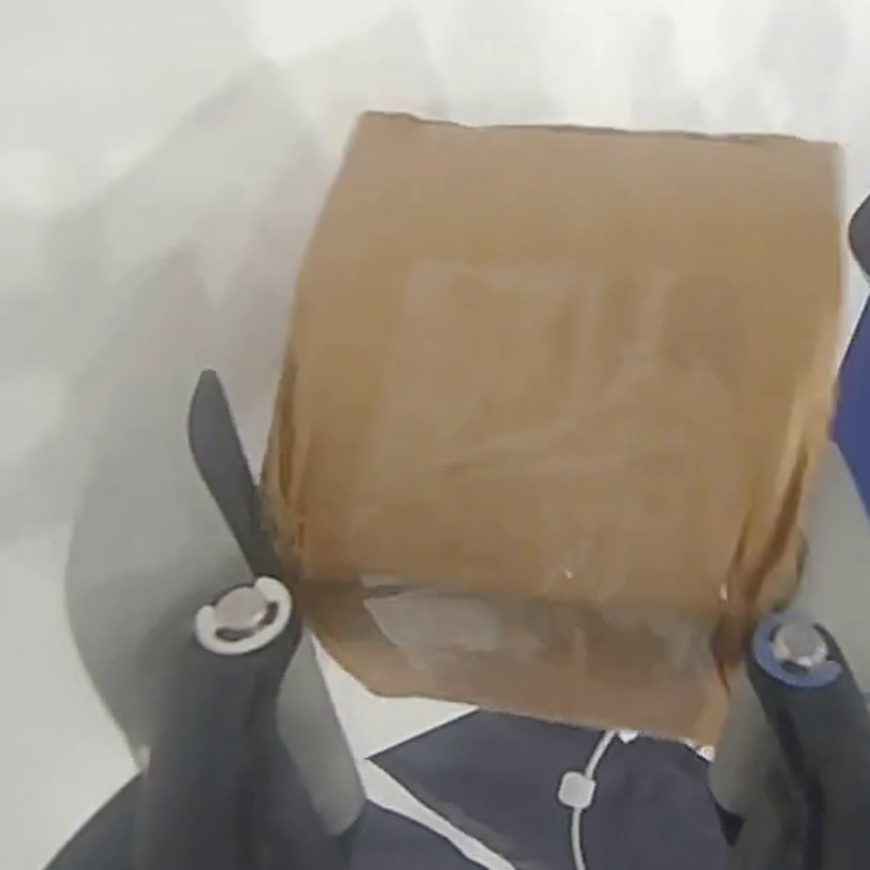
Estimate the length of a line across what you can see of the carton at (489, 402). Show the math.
Physical size ≈ 7.2 cm
Edge pixels: (280, 371), (826, 453)
Size in pixels = sqrt((826 - 280)^2 + (453 - 371)^2) = 552 px
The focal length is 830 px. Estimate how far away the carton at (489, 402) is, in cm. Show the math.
Distance = focal length * physical size / size in pixels = 830 * 7.2 / 552 = 10.8 cm
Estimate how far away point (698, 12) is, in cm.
25.2
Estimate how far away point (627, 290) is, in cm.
10.7
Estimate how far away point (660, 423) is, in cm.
10.4
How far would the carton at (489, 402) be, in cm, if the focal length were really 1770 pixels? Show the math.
Distance = focal length * physical size / size in pixels = 1770 * 7.2 / 552 = 23.1 cm
